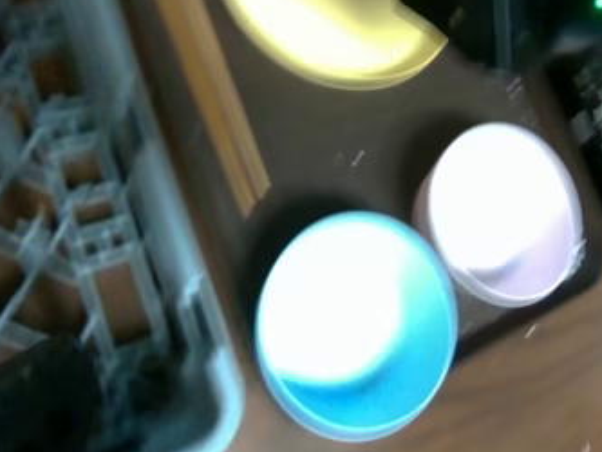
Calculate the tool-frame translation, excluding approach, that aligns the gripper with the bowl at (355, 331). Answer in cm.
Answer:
Left: 0.7 centimeters and down: 18.9 centimeters
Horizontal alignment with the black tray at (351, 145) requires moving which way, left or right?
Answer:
Left
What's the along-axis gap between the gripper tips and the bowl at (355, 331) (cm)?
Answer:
21.4 centimeters
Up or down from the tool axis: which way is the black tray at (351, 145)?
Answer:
Down
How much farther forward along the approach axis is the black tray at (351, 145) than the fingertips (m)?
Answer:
0.302 meters
